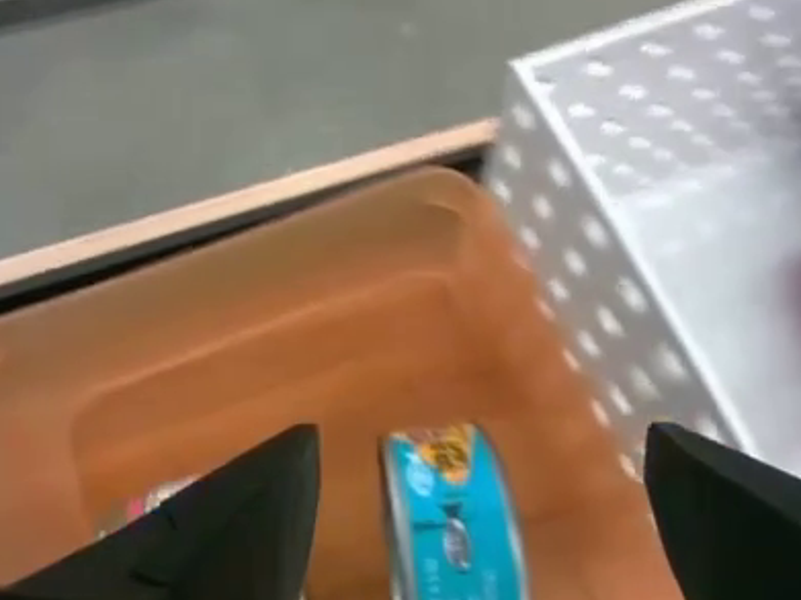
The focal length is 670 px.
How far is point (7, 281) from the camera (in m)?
0.270
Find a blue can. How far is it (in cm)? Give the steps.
Location: (451, 521)
Edges: (391, 569), (521, 554)
Apparent size = √((521 − 391)² + (569 − 554)²) = 131 px
Actual size ≈ 3.5 cm
Depth = focal length × actual size ÷ apparent size = 670 × 3.5 ÷ 131 = 17.9 cm
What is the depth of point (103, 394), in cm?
26.6
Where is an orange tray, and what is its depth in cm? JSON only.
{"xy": [351, 322], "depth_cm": 28.3}
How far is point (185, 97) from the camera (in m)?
1.261
